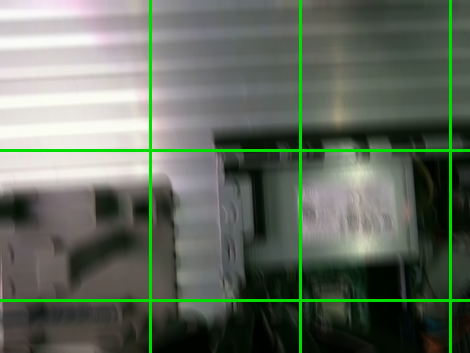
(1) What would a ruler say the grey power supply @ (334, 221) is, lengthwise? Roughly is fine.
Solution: Estimated 4 inches.
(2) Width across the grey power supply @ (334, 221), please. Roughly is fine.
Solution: Looks like 3 inches.
